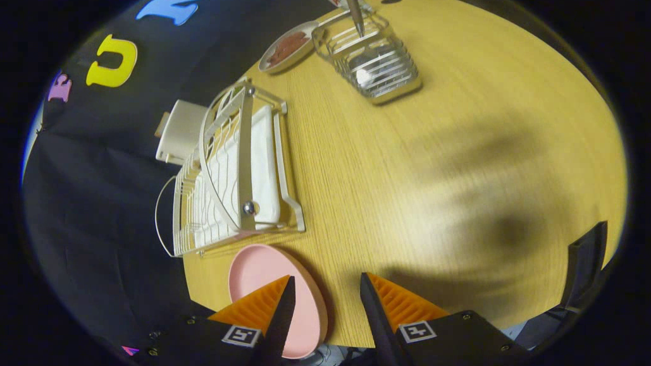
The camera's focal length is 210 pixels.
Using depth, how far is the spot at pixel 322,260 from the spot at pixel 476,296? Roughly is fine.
6in
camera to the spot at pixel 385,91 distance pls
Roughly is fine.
8in
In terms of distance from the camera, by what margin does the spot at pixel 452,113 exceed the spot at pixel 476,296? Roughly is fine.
2in
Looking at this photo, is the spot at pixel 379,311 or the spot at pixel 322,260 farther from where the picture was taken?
The spot at pixel 322,260
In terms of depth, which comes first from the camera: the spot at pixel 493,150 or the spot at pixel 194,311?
The spot at pixel 493,150
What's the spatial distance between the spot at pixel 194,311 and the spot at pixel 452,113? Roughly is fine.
50in
